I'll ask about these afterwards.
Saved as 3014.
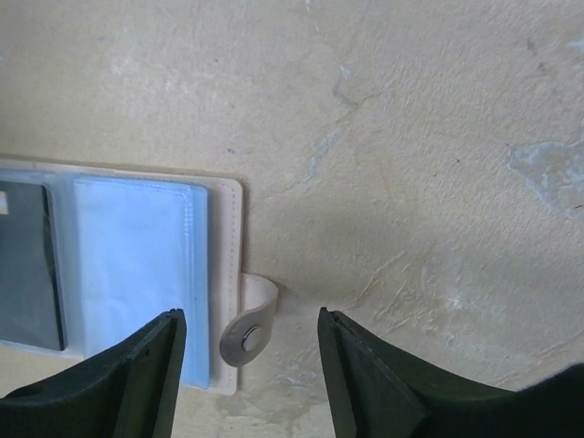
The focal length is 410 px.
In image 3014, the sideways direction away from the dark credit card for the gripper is right.
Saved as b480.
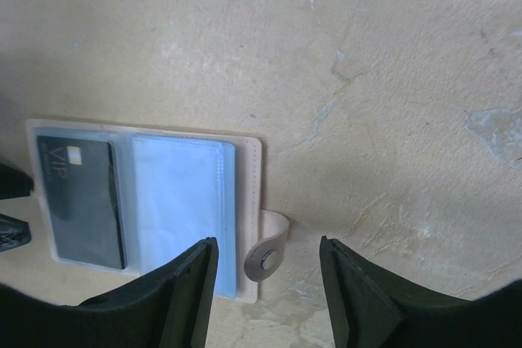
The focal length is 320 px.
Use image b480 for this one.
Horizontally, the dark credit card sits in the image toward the left.
